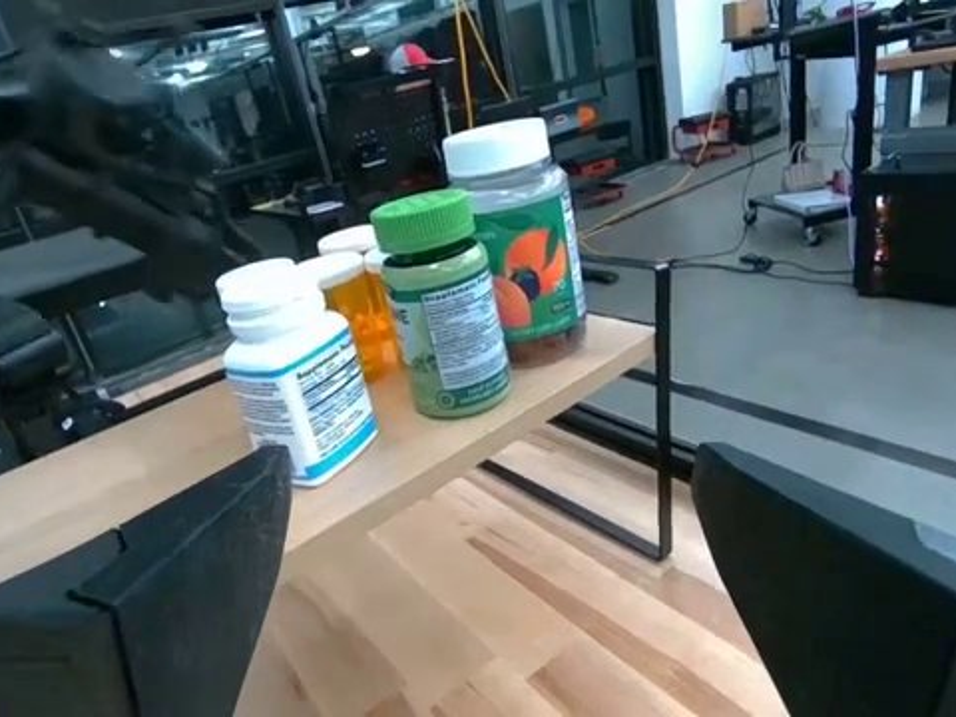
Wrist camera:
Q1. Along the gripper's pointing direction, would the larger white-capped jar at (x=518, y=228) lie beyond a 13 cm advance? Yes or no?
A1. Yes

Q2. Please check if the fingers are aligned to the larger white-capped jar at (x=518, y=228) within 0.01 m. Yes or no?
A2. No

